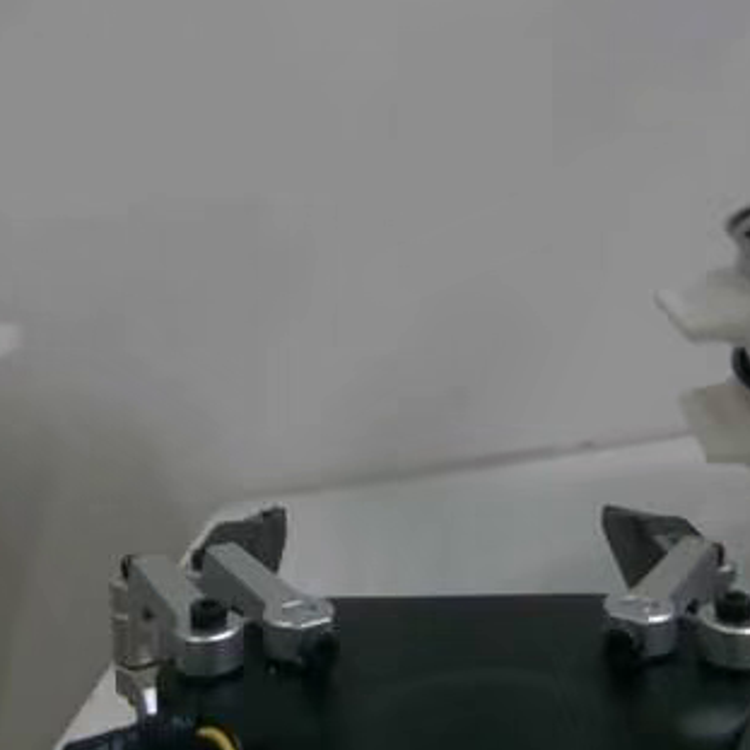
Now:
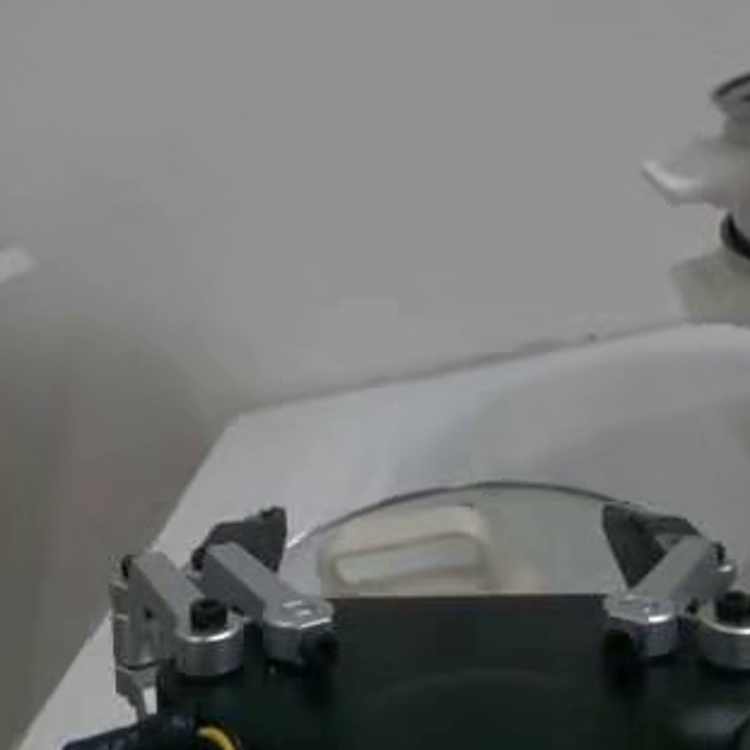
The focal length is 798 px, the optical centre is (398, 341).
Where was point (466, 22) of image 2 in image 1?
[473, 128]
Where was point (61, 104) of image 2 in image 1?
[62, 184]
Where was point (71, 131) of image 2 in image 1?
[70, 211]
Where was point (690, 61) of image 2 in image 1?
[693, 177]
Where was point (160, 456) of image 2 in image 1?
[135, 545]
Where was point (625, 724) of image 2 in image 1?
on the gripper
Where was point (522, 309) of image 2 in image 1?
[517, 413]
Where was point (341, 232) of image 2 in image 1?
[337, 326]
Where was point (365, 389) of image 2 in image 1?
[353, 486]
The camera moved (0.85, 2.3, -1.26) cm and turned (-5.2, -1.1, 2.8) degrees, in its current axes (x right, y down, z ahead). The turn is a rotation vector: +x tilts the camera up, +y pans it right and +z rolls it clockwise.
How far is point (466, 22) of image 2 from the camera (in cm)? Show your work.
In image 1: (473, 128)
Lens distortion: small
Without the rotation = (473, 128) rotated by (5.2, 1.1, -2.8) degrees = (478, 44)
Disparity in y = 44 - 22 = 22 px
Pixels from centre = 44 - 341 = -297 px
Depth = (focal length * move down - pixels from centre * move ahead) / disparity = (798 * 2.3 - (-297) * (-1.26)) / 22 = (1835.4 - 374.22) / 22 = 1461.18 / 22 = 66.4 cm
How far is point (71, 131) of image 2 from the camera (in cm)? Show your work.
In image 1: (70, 211)
Lens distortion: small
Without the rotation = (70, 211) rotated by (5.2, 1.1, -2.8) degrees = (74, 153)
Disparity in y = 153 - 131 = 22 px
Pixels from centre = 153 - 341 = -188 px
Depth = (focal length * move down - pixels from centre * move ahead) / disparity = (798 * 2.3 - (-188) * (-1.26)) / 22 = (1835.4 - 236.88) / 22 = 1598.52 / 22 = 72.7 cm
